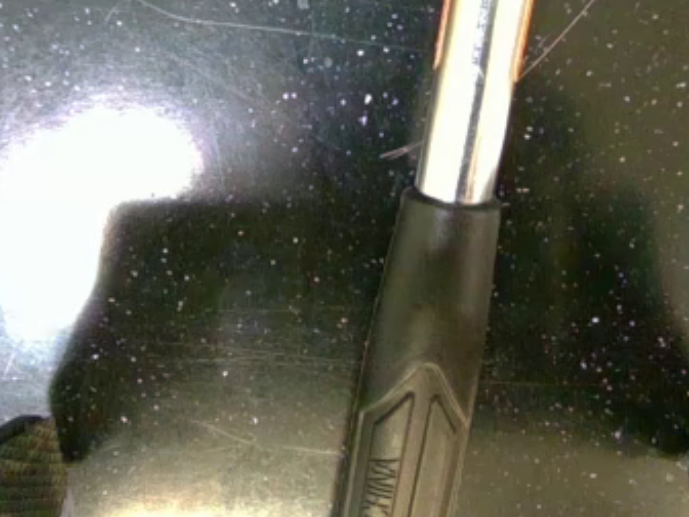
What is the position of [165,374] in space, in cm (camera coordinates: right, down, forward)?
(-2.6, 1.7, 10.1)

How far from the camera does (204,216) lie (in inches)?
3.69

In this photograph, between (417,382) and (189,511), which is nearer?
(417,382)

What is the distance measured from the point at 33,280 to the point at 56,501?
0.104 feet

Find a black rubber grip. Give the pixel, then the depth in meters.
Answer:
[435, 316], 0.084 meters

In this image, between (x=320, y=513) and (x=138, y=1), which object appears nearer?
(x=138, y=1)

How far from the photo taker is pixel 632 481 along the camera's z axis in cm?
10.4

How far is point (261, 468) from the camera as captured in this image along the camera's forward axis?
10.5 centimetres

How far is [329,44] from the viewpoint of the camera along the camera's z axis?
86 mm

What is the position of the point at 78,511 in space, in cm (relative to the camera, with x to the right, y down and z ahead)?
(-4.1, 3.9, 10.9)

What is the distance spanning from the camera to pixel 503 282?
0.095 m

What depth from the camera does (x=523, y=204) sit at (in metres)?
0.092

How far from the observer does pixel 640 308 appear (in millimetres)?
96

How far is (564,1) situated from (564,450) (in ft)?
0.216

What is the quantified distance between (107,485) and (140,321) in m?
0.028

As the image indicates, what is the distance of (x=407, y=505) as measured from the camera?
9.3 centimetres
